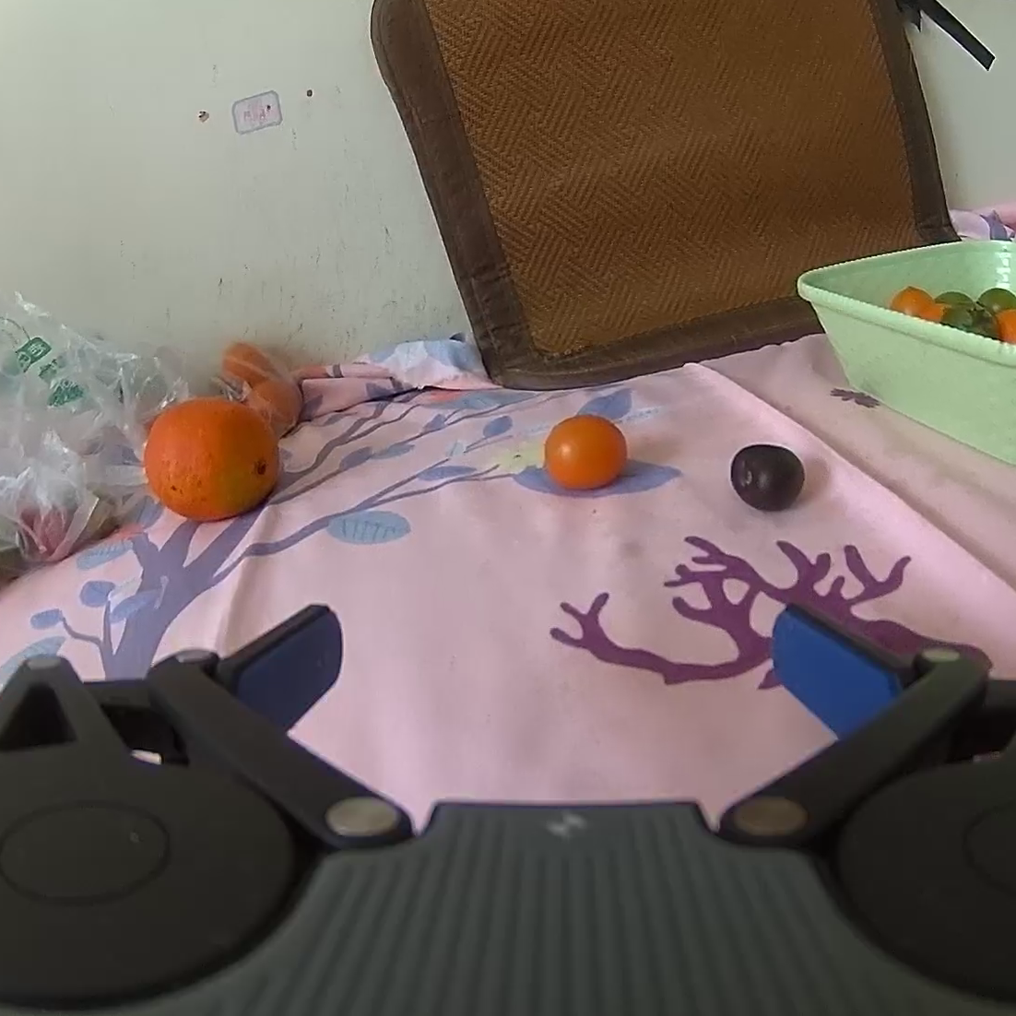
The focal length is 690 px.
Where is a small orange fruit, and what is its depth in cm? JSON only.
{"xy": [585, 451], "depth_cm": 26.9}
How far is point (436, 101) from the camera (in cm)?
40.7
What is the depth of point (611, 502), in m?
0.264
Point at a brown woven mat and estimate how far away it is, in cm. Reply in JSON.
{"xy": [659, 130], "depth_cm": 43.3}
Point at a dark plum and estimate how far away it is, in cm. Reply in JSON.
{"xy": [769, 478], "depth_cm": 23.0}
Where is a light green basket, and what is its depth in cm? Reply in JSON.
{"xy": [952, 400], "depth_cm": 24.1}
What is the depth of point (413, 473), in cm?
32.6
